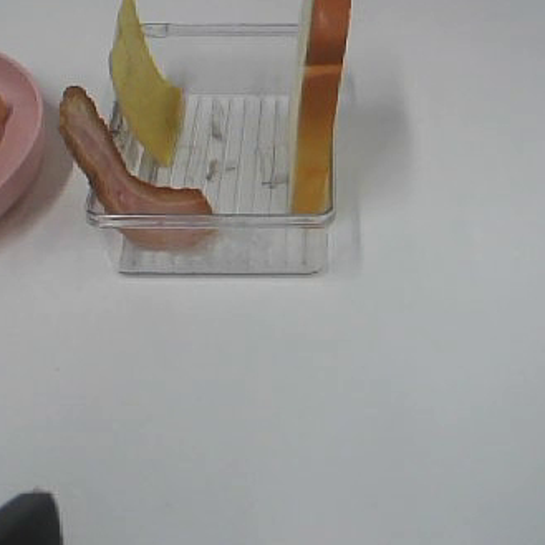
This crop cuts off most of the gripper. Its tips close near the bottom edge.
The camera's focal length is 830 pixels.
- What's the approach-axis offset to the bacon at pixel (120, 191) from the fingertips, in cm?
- 35 centimeters.
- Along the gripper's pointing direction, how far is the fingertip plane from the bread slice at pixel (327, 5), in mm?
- 334 millimeters.
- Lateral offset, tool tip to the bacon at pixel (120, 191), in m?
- 0.10 meters to the left.
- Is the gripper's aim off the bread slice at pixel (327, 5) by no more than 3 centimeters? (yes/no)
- No.
